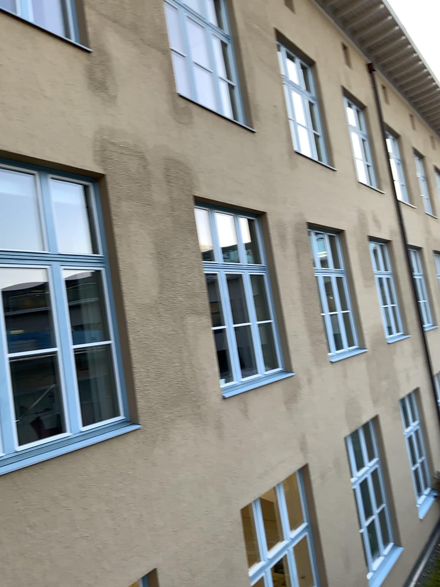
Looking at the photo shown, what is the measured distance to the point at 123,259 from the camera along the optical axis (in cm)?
486

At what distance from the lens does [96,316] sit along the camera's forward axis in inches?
186

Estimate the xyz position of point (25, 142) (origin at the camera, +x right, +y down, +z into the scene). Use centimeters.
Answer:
(-165, -123, 414)

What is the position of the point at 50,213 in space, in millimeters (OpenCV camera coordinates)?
(-1521, -666, 4402)

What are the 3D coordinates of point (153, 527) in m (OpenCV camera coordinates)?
(-0.61, 2.23, 4.52)

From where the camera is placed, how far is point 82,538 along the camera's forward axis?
12.9ft

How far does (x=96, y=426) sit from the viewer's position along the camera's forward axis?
14.4ft

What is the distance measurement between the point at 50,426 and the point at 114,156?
265cm

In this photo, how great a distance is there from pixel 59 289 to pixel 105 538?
85.0 inches

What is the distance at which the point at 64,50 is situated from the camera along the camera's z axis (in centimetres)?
465

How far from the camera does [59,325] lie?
4.25m

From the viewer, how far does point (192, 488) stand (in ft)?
16.3

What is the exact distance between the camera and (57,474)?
3857 millimetres

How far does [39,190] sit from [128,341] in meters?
1.63

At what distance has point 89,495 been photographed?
13.3ft
